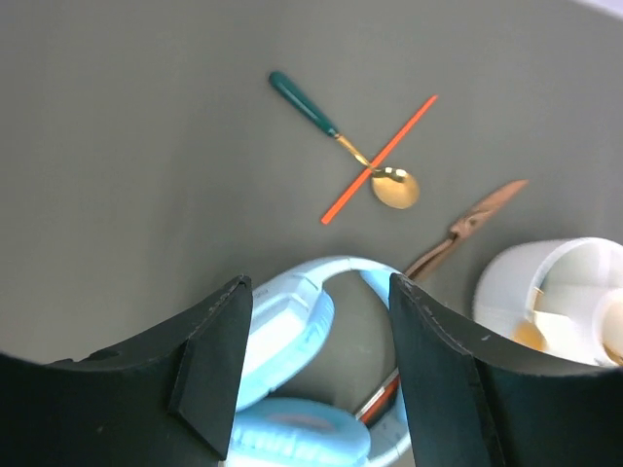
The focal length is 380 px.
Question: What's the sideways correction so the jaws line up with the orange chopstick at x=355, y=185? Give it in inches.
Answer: It's 1.4 inches right.

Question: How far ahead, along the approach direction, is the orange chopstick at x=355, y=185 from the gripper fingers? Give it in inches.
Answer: Still 8.0 inches.

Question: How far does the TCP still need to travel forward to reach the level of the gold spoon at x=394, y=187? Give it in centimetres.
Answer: 19.0 centimetres or so.

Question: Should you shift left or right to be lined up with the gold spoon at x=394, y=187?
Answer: Right.

